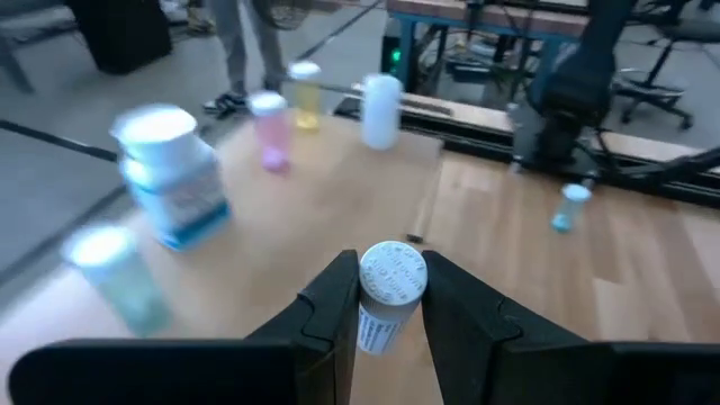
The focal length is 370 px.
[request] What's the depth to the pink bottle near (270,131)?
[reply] It's 11.7 in away.
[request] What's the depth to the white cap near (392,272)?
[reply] It's 3.6 in away.
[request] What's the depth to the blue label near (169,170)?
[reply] It's 8.4 in away.
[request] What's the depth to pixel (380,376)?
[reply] It's 13.2 in away.
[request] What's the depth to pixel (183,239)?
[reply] It's 9.5 in away.
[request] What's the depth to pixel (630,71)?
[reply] It's 111.1 in away.
